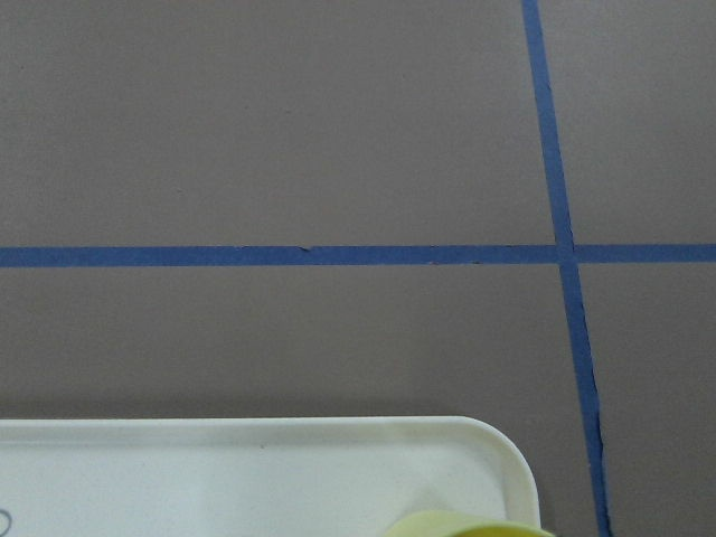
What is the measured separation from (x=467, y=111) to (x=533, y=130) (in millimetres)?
38

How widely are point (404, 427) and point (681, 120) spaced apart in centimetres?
23.5

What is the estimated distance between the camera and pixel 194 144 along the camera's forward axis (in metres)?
0.265

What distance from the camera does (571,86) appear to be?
0.967 feet

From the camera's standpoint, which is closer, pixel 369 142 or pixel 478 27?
pixel 369 142

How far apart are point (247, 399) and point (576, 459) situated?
6.03 inches

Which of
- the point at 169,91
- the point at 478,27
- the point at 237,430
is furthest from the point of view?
the point at 478,27

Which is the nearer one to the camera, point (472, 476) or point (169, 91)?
point (472, 476)

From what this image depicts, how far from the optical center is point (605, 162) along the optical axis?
283 mm

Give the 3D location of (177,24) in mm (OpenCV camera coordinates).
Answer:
(-99, -135, 284)

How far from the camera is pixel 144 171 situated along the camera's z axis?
0.851ft

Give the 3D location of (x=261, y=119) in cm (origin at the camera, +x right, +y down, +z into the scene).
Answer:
(-5.1, -8.0, 27.3)

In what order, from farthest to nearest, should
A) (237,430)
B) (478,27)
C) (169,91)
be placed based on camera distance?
(478,27), (169,91), (237,430)

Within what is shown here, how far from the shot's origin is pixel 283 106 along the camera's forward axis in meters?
0.276

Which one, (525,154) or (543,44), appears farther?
(543,44)

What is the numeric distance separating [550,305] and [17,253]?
0.257m

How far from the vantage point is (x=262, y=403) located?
0.769ft

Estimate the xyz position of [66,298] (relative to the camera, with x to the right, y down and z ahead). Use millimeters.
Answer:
(-135, 12, 240)

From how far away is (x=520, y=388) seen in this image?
24.6 centimetres

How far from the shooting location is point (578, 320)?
258mm

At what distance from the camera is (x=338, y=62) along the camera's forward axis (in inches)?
11.26

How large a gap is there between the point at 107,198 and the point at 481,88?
0.672 ft

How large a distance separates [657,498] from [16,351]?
298 mm
